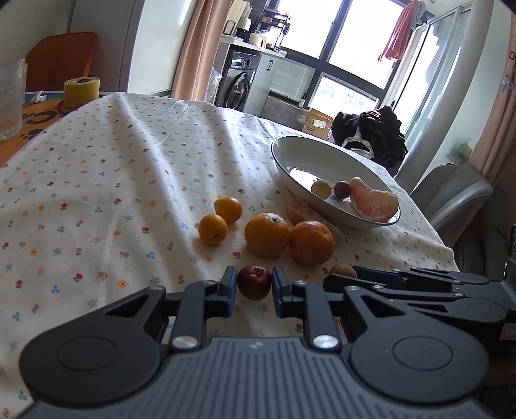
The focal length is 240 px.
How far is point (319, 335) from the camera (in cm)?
6.2
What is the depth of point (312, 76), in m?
2.419
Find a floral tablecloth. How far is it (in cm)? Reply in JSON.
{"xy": [106, 180], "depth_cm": 21.4}
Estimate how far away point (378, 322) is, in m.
0.063
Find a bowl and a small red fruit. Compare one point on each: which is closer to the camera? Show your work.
Bowl: at (310, 155), depth ≈ 37.5 cm
Small red fruit: at (254, 281), depth ≈ 13.3 cm
Comparison: 13.3 < 37.5
Closer: small red fruit
